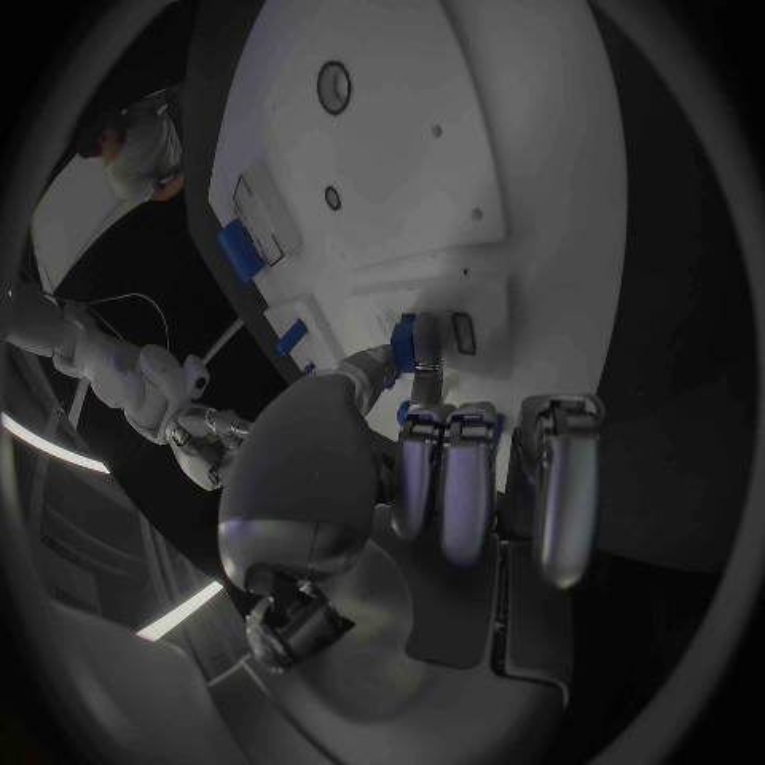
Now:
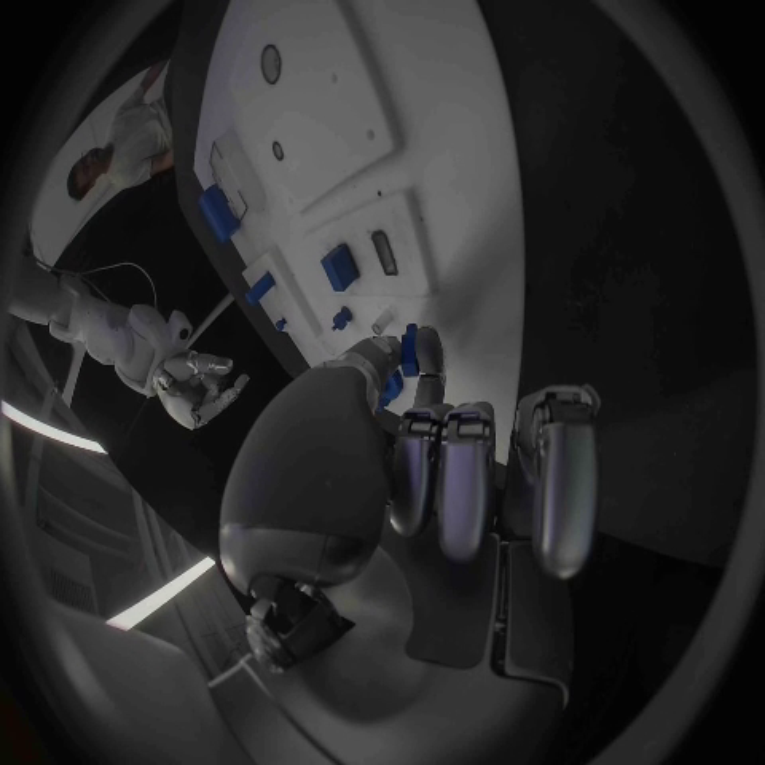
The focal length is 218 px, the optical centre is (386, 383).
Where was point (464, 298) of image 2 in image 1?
[538, 381]
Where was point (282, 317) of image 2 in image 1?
[311, 362]
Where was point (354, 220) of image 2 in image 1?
[430, 294]
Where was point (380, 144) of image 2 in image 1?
[488, 228]
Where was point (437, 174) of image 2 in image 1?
[538, 270]
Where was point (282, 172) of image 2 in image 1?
[336, 224]
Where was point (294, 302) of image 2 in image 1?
[328, 351]
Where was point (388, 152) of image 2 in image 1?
[497, 240]
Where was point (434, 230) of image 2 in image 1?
[522, 320]
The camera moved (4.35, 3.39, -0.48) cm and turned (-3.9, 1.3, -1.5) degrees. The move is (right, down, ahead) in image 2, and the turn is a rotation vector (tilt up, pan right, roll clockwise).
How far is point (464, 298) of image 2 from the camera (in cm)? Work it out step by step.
Match in image 1: (538, 381)
Lens distortion: too large to triangulate
Depth by eye ~ 11.9 cm
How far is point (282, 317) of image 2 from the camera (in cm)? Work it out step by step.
Match in image 1: (311, 362)
Lens distortion: too large to triangulate
Depth by eye ~ 30.9 cm
